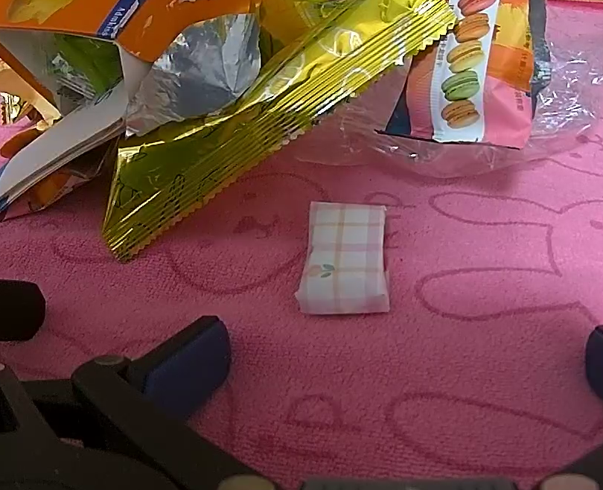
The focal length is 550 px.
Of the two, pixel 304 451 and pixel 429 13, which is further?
pixel 429 13

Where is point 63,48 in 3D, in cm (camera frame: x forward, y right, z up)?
(18.1, -9.0, 6.8)

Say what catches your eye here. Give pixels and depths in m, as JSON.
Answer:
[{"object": "macaron wrapper", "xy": [476, 57], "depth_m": 0.165}, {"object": "gold foil bag", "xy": [283, 94], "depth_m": 0.171}, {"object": "small checked tissue pack", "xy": [345, 259], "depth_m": 0.167}]

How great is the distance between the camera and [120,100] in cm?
17.8

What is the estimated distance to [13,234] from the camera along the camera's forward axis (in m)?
0.215

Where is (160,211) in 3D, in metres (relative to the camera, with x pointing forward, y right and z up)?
(0.190, -0.050, 0.011)

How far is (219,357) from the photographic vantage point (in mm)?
140

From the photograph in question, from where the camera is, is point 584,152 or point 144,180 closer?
point 144,180

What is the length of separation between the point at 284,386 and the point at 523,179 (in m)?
0.140

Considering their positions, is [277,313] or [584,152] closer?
[277,313]

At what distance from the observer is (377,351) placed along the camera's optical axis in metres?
0.151

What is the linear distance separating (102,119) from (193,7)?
1.93 inches

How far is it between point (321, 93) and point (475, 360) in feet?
0.307

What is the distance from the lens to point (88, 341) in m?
0.163

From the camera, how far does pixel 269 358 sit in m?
0.153

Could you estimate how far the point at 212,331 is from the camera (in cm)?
13.5

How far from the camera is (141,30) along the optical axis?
6.29 inches

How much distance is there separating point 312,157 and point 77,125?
0.104 m
